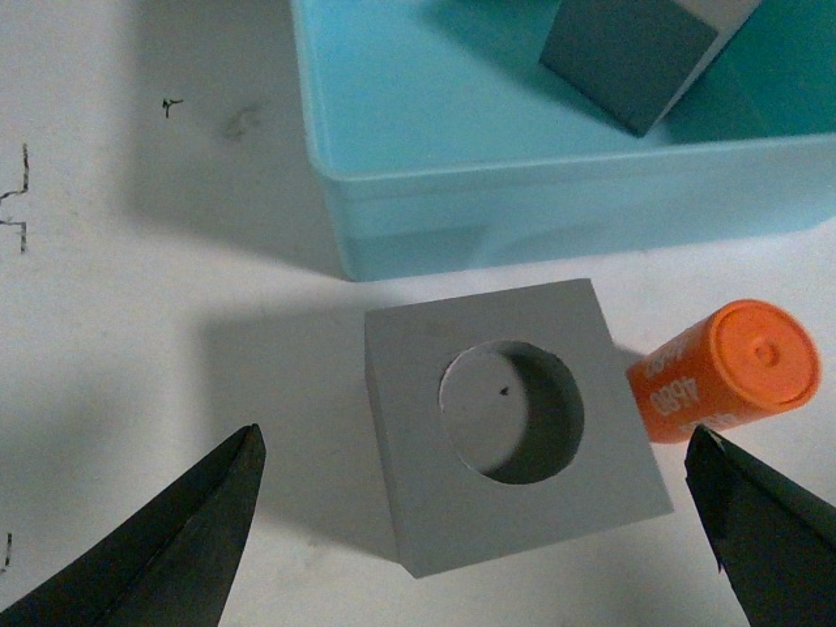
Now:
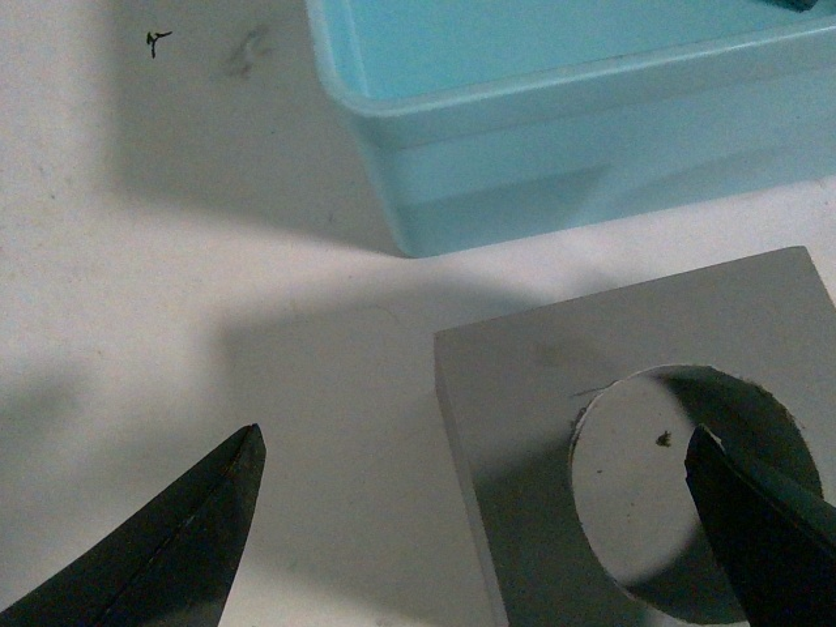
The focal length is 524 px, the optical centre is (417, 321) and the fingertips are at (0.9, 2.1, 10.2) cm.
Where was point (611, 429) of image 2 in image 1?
[471, 381]
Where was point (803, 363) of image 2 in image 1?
[580, 343]
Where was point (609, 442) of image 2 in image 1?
[469, 389]
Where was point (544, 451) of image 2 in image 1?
[425, 384]
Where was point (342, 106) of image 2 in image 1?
[317, 171]
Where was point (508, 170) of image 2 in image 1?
[426, 221]
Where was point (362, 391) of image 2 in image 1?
[310, 373]
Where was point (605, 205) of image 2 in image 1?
[493, 253]
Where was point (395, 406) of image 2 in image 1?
[334, 385]
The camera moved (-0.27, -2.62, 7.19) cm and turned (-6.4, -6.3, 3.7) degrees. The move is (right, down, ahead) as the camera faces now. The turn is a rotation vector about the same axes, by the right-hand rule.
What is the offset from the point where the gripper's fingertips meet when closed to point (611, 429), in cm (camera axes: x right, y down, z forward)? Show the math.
In image 1: (471, 381)
Lens distortion: small
With the camera's turn undone = (471, 381) rotated by (6.4, 6.3, -3.7) degrees = (532, 317)
Parallax in y = 317 - 429 = -112 px
Pixels from centre = 317 - 321 = -4 px
Depth = (focal length * move down - pixels from centre * move ahead) / parallax = (524 * (-2.62) - (-4) * 7.19) / (-112) = (-1372.88 - (-28.76)) / (-112) = -1344.12 / (-112) = 12.0 cm
Right of the camera = (x - centre x) * depth / focal length = (611 - 417) * 12.0 / 524 = 4.4 cm
Down from the camera = (y - centre y) * depth / focal length = (429 - 321) * 12.0 / 524 = 2.5 cm
Offset = (right, down, depth) - fingertips = (4.4, 2.5, 12.0) - (0.9, 2.1, 10.2) = (3.5, 0.4, 1.8) cm
Between the fingers? maybe
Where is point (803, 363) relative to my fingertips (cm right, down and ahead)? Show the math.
In image 1: (580, 343)
Lens distortion: small
With the camera's turn undone = (580, 343) rotated by (6.4, 6.3, -3.7) degrees = (645, 271)
Parallax in x = 645 - 803 = -158 px
Pixels from centre = 645 - 417 = 228 px
Depth = (focal length * move right - pixels from centre * move ahead) / parallax = (524 * (-0.27) - 228 * 7.19) / (-158) = (-141.48 - 1639.32) / (-158) = -1780.8 / (-158) = 11.3 cm
Right of the camera: about 8.5 cm
Down from the camera: about 0.9 cm
Offset = (right, down, depth) - fingertips = (8.5, 0.9, 11.3) - (0.9, 2.1, 10.2) = (7.6, -1.2, 1.1) cm
Between the fingers? no
